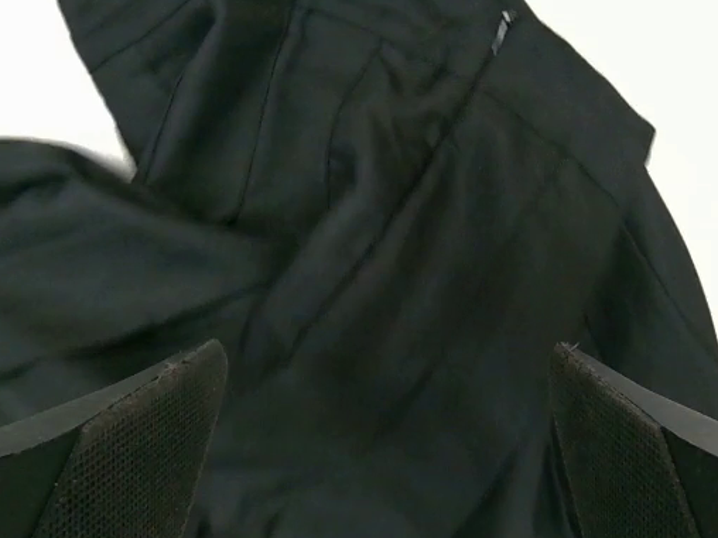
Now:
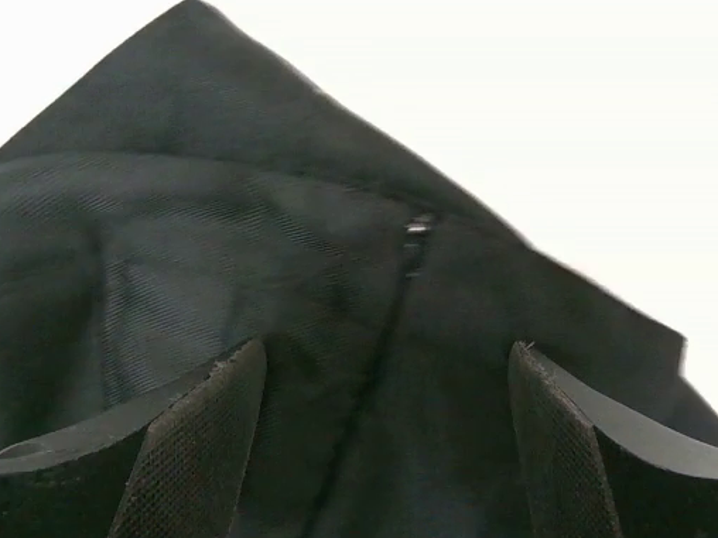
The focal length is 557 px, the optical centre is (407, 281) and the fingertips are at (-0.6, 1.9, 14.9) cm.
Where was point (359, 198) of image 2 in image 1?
out of view
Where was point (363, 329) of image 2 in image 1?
[457, 81]
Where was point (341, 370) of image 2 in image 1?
[436, 107]
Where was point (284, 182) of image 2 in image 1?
out of view
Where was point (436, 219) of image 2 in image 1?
[517, 15]
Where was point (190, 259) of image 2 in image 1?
[353, 16]
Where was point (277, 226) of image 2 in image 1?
[415, 4]
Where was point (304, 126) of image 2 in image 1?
out of view
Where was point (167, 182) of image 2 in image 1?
out of view
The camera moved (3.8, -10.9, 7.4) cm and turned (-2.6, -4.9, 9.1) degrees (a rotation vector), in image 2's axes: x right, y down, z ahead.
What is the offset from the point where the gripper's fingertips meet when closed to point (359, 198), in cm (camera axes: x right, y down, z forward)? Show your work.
Same point in image 1: out of view, so can't triangulate
Depth ~ 14.3 cm
Right of the camera = (x - centre x) * depth / focal length = (359 - 407) * 14.3 / 557 = -1.2 cm
Down from the camera = (y - centre y) * depth / focal length = (198 - 281) * 14.3 / 557 = -2.1 cm
Offset = (right, down, depth) - fingertips = (-1.2, -2.1, 14.3) - (-0.6, 1.9, 14.9) = (-0.6, -4.0, -0.6) cm
If I closed now, would that point be between the fingertips? no
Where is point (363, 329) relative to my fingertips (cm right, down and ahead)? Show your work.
Same point in image 1: (457, 81)
Lens distortion: small
With the camera's turn undone = (457, 81) rotated by (2.6, 4.9, -9.1) degrees = (471, 41)
Disparity in y = 41 - 329 = -288 px
Pixels from centre = 41 - 281 = -240 px
Depth = (focal length * move down - pixels from centre * move ahead) / disparity = (557 * (-10.9) - (-240) * 7.4) / (-288) = (-6071.3 - (-1776)) / (-288) = -4295.3 / (-288) = 14.9 cm
Right of the camera = (x - centre x) * depth / focal length = (363 - 407) * 14.9 / 557 = -1.2 cm
Down from the camera = (y - centre y) * depth / focal length = (329 - 281) * 14.9 / 557 = 1.3 cm
Offset = (right, down, depth) - fingertips = (-1.2, 1.3, 14.9) - (-0.6, 1.9, 14.9) = (-0.6, -0.6, 0.0) cm
If I closed now, would that point be between the fingertips? yes
